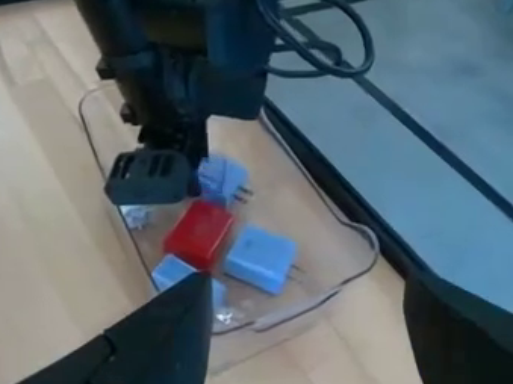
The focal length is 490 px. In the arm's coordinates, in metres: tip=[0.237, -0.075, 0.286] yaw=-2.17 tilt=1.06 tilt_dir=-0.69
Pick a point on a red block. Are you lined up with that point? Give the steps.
Red block: pixel (195, 239)
Spot straight below the gripper: below the image
Offset right in the image ≈ -0.032 m
Offset up in the image ≈ 0.208 m
Image right, in the arm's axes = (cos(yaw), sin(yaw)) = (cos(-2.17), sin(-2.17)) = (-0.564, -0.826)
Image up, in the arm's axes = (-sin(yaw), cos(yaw)) = (0.826, -0.564)
Move = offset right × image right + offset up × image up = -0.032 × (-0.564, -0.826) + 0.208 × (0.826, -0.564) = (0.190, -0.091) m
Goal = tip + move = (0.237, -0.075) + (0.190, -0.091) = (0.427, -0.166) m
Distance to move = √(0.190² + (-0.091)²) = 0.211 m
Lined up (within 0.02 m)? 0.211 ≥ 0.02, so no
